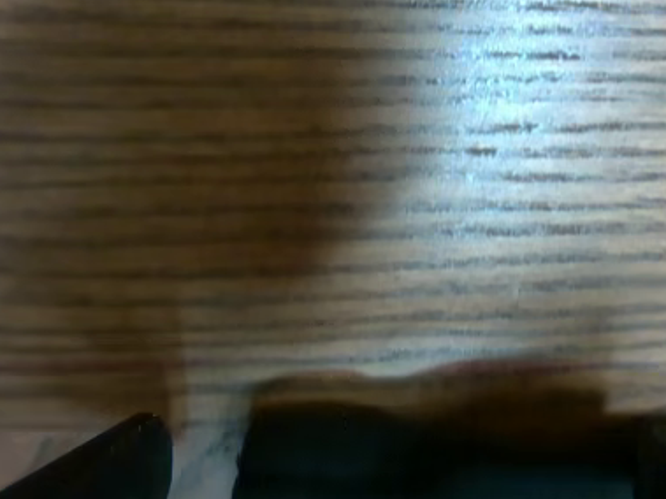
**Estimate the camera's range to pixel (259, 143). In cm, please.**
about 9.3 cm

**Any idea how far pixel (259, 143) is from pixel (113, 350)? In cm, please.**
about 4.4 cm

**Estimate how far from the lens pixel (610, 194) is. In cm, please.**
about 9.3 cm

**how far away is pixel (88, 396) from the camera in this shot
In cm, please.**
about 10.6 cm

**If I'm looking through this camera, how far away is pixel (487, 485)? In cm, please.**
about 10.6 cm

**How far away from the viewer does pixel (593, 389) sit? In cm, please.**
about 10.2 cm

